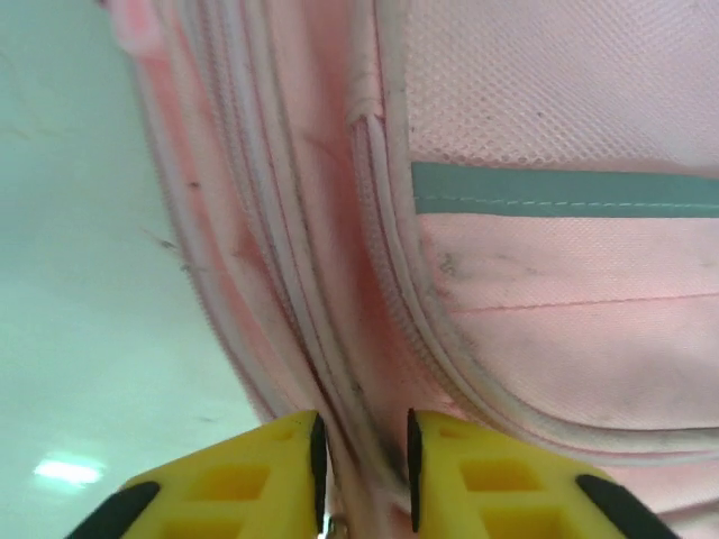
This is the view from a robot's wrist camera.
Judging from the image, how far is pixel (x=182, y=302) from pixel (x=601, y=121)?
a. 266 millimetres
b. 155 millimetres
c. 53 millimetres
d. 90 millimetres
b.
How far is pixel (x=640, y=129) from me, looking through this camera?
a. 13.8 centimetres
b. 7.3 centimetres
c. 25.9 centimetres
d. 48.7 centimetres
a.
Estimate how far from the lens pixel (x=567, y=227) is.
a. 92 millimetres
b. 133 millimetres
b.
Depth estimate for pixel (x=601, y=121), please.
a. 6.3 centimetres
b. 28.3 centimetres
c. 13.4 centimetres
c.
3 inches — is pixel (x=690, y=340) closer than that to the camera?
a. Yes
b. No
b.
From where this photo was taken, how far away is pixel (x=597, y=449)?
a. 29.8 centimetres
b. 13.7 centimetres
b.
